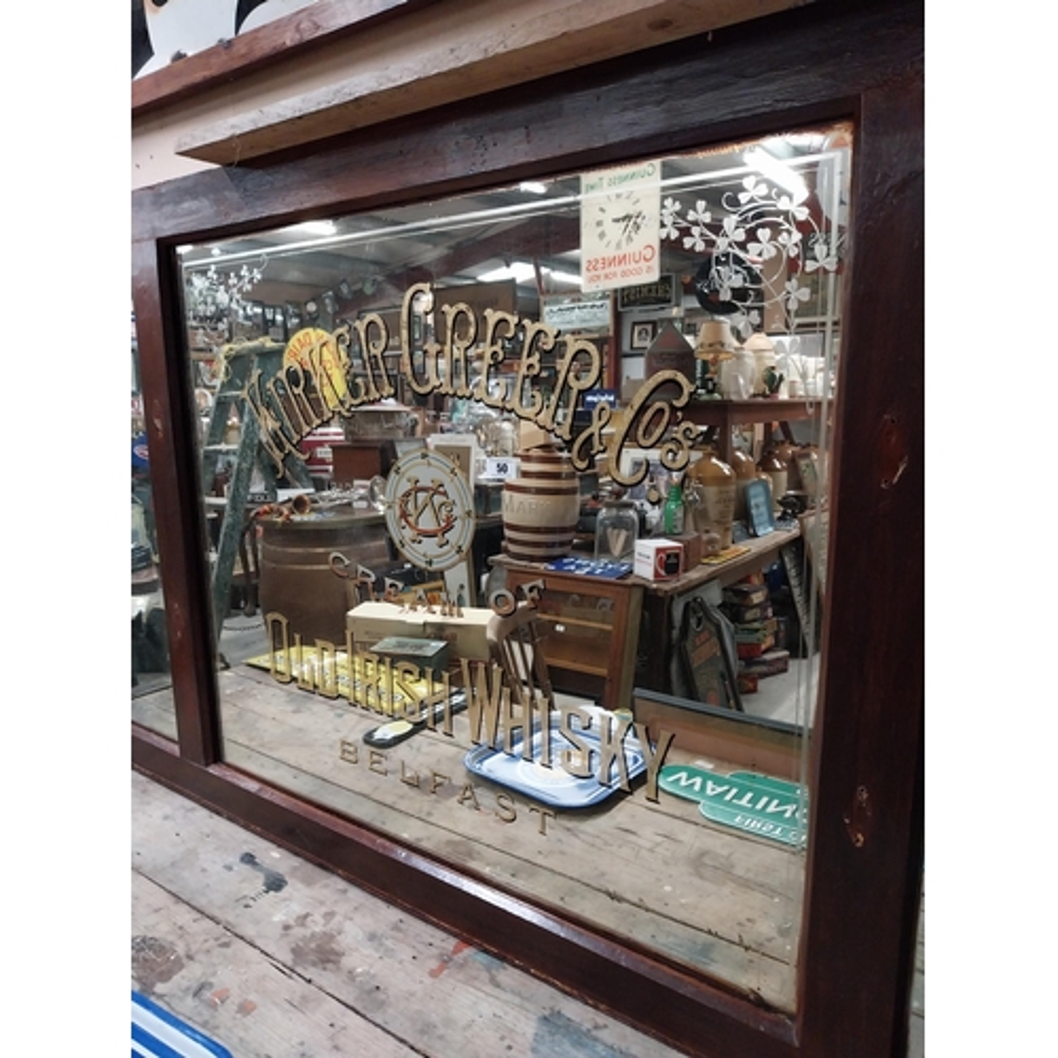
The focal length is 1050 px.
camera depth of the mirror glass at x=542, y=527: 101 centimetres
